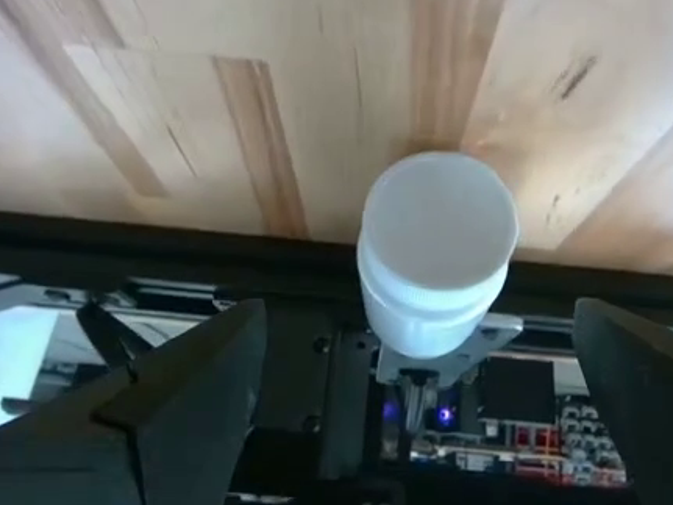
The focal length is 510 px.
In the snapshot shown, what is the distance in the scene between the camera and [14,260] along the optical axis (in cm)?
19.6

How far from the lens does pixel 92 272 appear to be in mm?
193

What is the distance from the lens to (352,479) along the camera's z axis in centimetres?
17.7

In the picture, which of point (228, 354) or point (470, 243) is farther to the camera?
point (470, 243)

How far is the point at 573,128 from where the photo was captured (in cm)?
11.3

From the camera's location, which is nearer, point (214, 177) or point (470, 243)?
point (470, 243)

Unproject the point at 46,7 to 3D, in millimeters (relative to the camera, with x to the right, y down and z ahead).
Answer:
(-56, -47, 102)

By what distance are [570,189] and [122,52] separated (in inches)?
4.64

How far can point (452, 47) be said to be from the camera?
96 mm

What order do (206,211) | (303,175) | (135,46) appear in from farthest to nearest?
1. (206,211)
2. (303,175)
3. (135,46)

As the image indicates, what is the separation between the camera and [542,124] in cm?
11.3

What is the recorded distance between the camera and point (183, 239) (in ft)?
0.64

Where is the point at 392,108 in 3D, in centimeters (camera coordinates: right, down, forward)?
(1.3, -3.3, 11.6)

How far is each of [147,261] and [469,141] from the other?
0.422 ft

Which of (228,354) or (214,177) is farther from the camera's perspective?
(214,177)

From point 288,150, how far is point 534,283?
107 millimetres

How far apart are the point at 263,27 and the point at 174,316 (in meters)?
0.14

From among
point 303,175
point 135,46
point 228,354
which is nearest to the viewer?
point 228,354

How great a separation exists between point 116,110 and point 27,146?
0.04 m

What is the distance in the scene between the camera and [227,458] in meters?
0.09

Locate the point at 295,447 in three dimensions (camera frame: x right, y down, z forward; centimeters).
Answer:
(-1.3, 6.4, 17.0)

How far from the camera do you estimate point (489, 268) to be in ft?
0.37
